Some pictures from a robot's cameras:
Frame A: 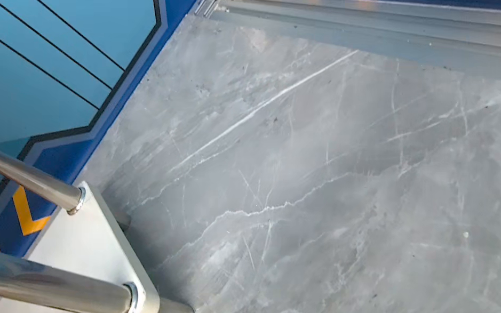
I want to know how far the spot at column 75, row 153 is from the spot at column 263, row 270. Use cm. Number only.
42.9
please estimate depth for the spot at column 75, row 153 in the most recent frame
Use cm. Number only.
57.6
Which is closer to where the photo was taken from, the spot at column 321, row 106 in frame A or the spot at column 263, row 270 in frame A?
spot at column 263, row 270 in frame A
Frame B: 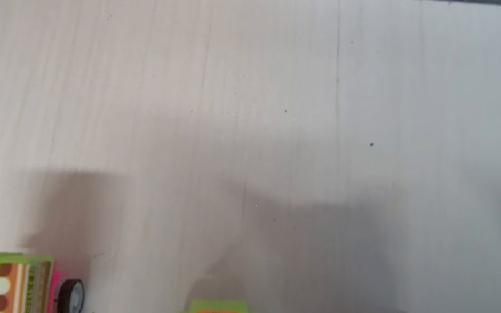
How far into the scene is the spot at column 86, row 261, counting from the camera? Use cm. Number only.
12.3
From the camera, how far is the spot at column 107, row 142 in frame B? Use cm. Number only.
13.6
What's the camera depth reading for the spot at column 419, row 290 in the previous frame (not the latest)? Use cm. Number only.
22.1
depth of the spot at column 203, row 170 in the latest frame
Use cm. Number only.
13.7
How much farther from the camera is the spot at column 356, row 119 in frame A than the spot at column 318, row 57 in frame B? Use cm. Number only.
14.7
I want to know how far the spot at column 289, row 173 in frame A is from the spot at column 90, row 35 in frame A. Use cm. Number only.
39.8
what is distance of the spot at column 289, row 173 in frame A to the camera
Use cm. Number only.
31.5
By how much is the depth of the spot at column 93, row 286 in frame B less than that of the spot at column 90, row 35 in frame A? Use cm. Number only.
41.4
